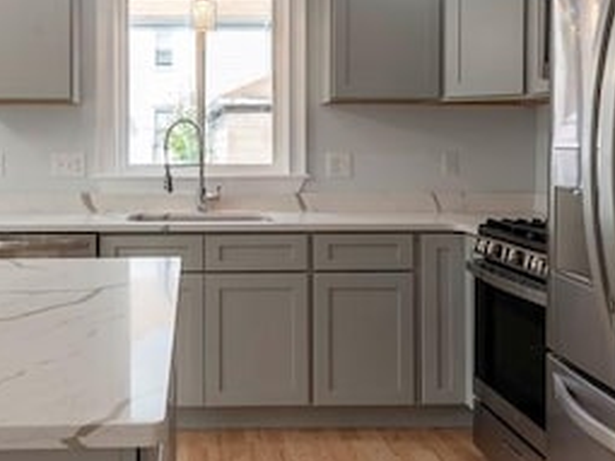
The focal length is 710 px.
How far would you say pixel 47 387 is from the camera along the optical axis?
100cm

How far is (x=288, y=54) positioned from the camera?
3.66 metres

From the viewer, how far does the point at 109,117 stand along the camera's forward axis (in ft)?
11.6

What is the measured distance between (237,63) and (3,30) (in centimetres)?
120

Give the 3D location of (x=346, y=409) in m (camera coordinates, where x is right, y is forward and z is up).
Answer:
(0.15, 3.36, -0.79)

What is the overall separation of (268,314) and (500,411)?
3.25ft

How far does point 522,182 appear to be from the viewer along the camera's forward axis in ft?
12.6

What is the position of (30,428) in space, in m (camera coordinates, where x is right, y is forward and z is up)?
(-0.34, 0.87, -0.24)

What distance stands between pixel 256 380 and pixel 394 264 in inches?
31.2

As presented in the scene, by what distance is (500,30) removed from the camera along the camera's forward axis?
3204 millimetres

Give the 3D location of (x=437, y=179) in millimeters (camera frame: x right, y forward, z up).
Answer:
(661, 3810, 282)

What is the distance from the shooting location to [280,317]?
10.5ft

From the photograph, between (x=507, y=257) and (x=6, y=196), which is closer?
(x=507, y=257)

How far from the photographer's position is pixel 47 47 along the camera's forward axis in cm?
312

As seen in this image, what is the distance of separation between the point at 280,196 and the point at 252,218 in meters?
0.34

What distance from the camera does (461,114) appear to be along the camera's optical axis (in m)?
3.78

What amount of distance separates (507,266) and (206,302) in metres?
1.26

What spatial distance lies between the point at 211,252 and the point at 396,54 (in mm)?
1302

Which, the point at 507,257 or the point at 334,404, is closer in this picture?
the point at 507,257

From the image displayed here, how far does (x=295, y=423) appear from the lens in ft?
10.9
